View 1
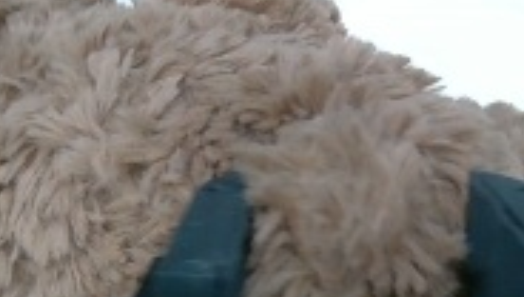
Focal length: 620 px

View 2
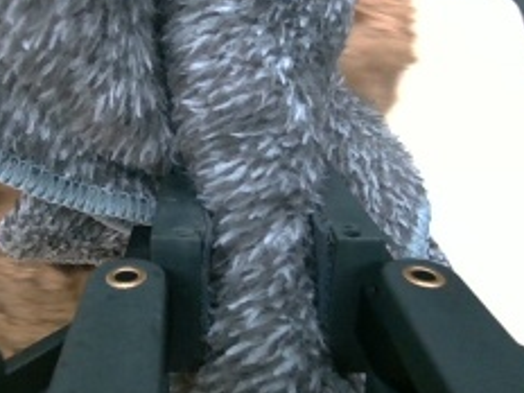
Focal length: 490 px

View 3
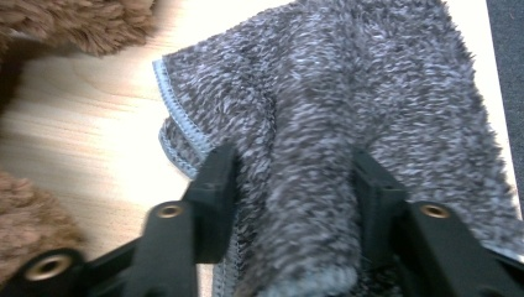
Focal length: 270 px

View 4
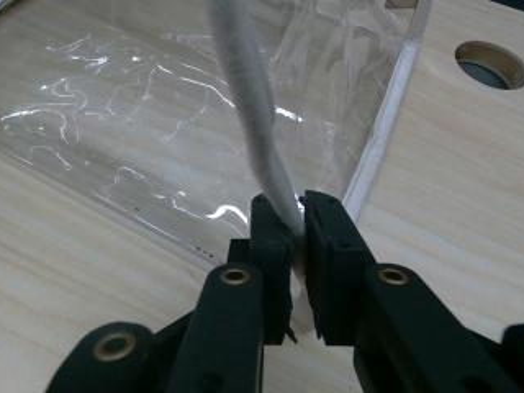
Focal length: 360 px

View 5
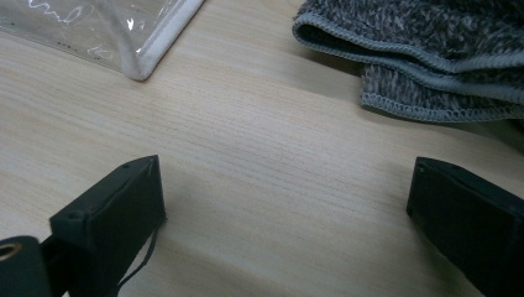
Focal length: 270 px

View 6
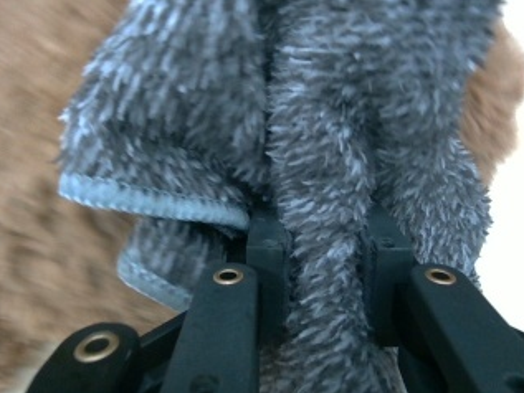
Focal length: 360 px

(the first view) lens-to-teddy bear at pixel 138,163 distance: 115 millimetres
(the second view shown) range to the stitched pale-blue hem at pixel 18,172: 83 millimetres
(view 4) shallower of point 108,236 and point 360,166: point 108,236
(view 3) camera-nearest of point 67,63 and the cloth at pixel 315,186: the cloth at pixel 315,186
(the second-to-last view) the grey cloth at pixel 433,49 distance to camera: 111 millimetres
